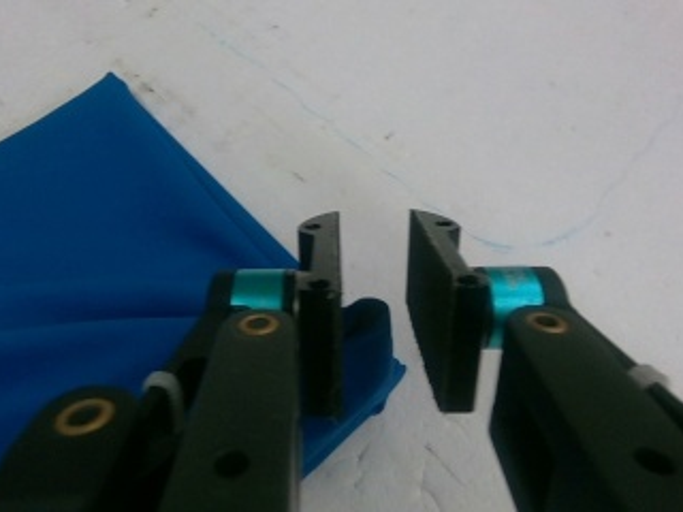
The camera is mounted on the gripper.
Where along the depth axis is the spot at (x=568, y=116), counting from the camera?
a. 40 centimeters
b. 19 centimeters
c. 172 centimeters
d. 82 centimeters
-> b. 19 centimeters
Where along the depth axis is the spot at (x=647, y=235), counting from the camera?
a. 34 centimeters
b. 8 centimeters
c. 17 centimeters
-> c. 17 centimeters
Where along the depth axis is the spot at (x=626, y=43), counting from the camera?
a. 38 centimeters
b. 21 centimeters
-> b. 21 centimeters
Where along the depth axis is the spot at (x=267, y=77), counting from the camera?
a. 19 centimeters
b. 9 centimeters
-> a. 19 centimeters
